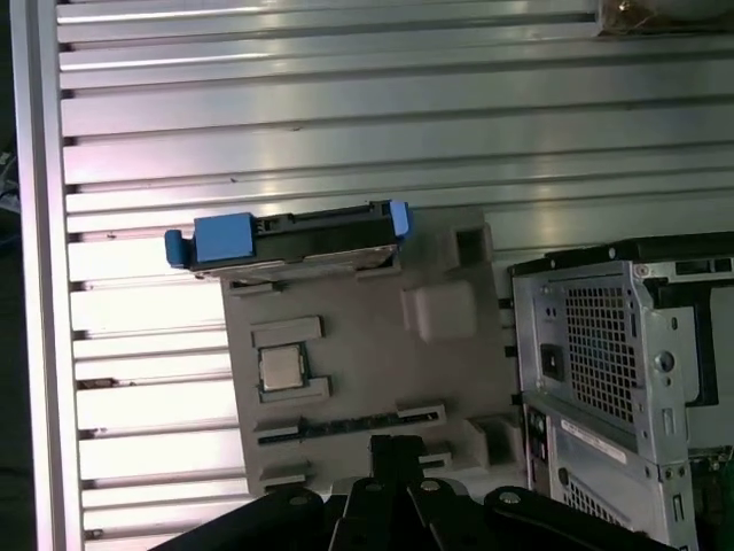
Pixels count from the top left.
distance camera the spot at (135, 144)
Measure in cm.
About 37.3 centimetres from the camera.
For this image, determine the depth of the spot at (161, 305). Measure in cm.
Around 36.8 centimetres.
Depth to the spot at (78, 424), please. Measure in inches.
Maybe 14.3 inches.
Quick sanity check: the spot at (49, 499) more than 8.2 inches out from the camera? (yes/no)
Yes
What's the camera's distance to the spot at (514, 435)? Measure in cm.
It's about 32.8 centimetres away.
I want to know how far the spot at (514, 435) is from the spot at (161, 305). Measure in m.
Best guess: 0.292 metres.
